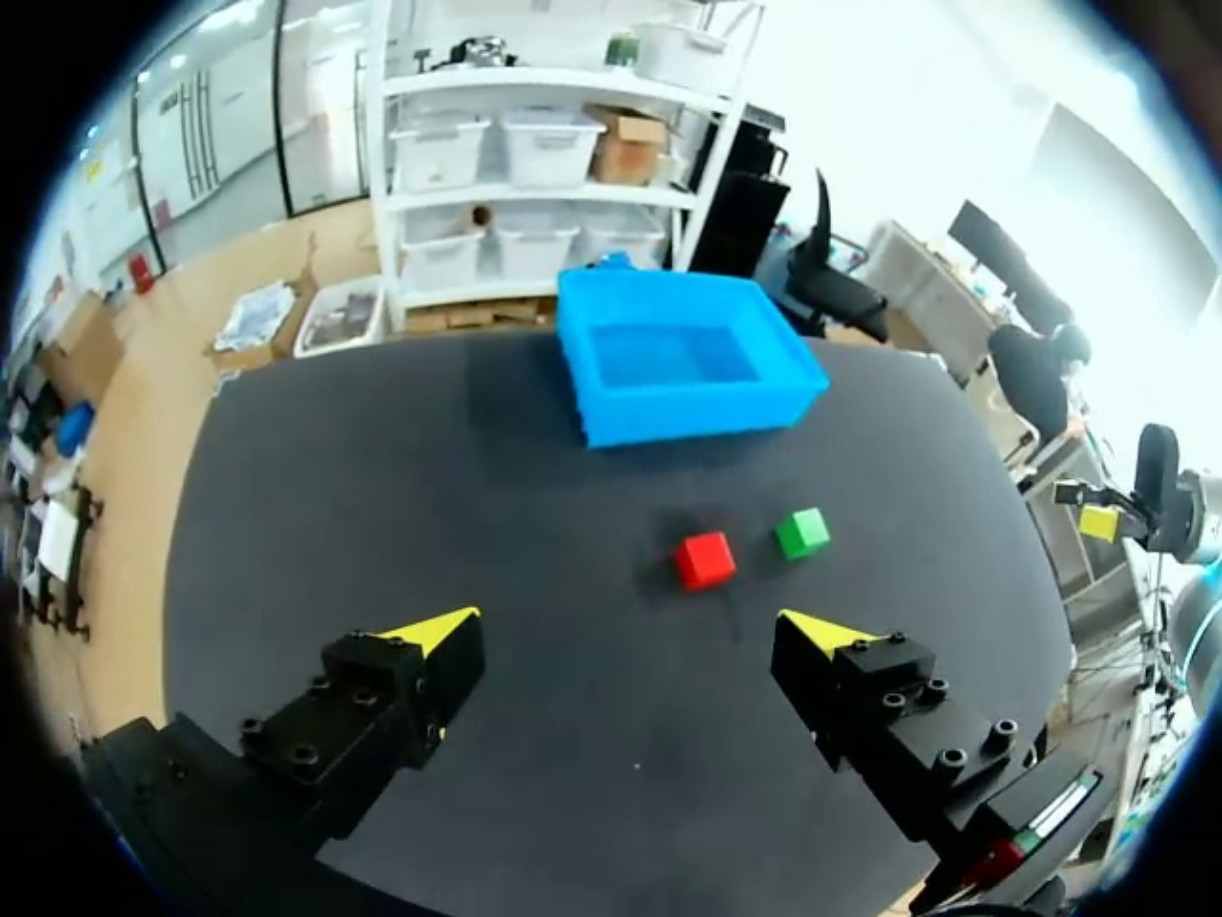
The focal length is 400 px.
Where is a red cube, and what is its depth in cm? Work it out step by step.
Pixel: (707, 562)
Edges: (697, 537), (713, 586)
Size in the image = √((713 - 697)² + (586 - 537)²) = 52 px
Actual size ≈ 3.7 cm
Distance = focal length · actual size / size in the image = 400 · 3.7 / 52 = 28.5 cm
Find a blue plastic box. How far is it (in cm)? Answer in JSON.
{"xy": [676, 354], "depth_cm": 41.9}
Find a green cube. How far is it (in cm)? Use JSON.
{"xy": [804, 533], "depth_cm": 29.7}
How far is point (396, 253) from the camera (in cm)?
110.9
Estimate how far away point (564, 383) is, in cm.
36.7
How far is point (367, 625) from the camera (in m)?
0.21
